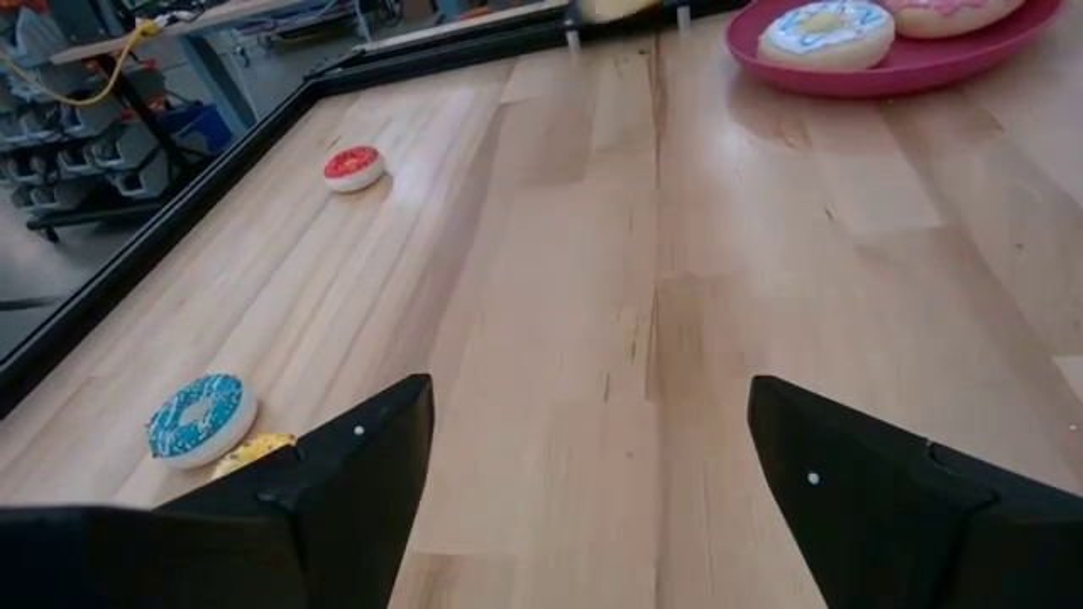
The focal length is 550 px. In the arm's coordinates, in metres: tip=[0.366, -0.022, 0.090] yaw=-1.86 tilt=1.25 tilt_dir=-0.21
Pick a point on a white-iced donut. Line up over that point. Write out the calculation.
White-iced donut: pixel (833, 36)
Going straight down, the gripper lands at: (647, 604)
Offset right in the picture ≈ 0.168 m
Offset up in the picture ≈ 0.307 m
Picture right, in the arm's axes = (cos(yaw), sin(yaw)) = (cos(-1.86), sin(-1.86)) = (-0.285, -0.958)
Picture up, in the arm's axes = (-sin(yaw), cos(yaw)) = (0.958, -0.285)
Move = offset right · picture right + offset up · picture up = 0.168 · (-0.285, -0.958) + 0.307 · (0.958, -0.285) = (0.246, -0.248) m
New position = tip + move = (0.366, -0.022) + (0.246, -0.248) = (0.612, -0.270) m
Length of the move = √(0.246² + (-0.248)²) = 0.349 m
Lined up before the move (within 0.02 m)? 0.349 ≥ 0.02, so no
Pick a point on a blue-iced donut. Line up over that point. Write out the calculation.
Blue-iced donut: pixel (200, 422)
Going straight down, the gripper lands at: (647, 604)
Offset right in the picture ≈ -0.190 m
Offset up in the picture ≈ 0.088 m
Picture right, in the arm's axes = (cos(yaw), sin(yaw)) = (cos(-1.86), sin(-1.86)) = (-0.285, -0.958)
Picture up, in the arm's axes = (-sin(yaw), cos(yaw)) = (0.958, -0.285)
Move = offset right · picture right + offset up · picture up = -0.190 · (-0.285, -0.958) + 0.088 · (0.958, -0.285) = (0.138, 0.157) m
New position = tip + move = (0.366, -0.022) + (0.138, 0.157) = (0.504, 0.135) m
Length of the move = √(0.138² + 0.157²) = 0.209 m
Lined up before the move (within 0.02 m)? 0.209 ≥ 0.02, so no
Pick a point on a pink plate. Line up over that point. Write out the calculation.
Pink plate: pixel (968, 56)
Going straight down, the gripper lands at: (647, 604)
Offset right in the picture ≈ 0.221 m
Offset up in the picture ≈ 0.256 m
Picture right, in the arm's axes = (cos(yaw), sin(yaw)) = (cos(-1.86), sin(-1.86)) = (-0.285, -0.958)
Picture up, in the arm's axes = (-sin(yaw), cos(yaw)) = (0.958, -0.285)
Move = offset right · picture right + offset up · picture up = 0.221 · (-0.285, -0.958) + 0.256 · (0.958, -0.285) = (0.182, -0.285) m
New position = tip + move = (0.366, -0.022) + (0.182, -0.285) = (0.548, -0.307) m
Length of the move = √(0.182² + (-0.285)²) = 0.338 m
Lined up before the move (within 0.02 m)? 0.338 ≥ 0.02, so no
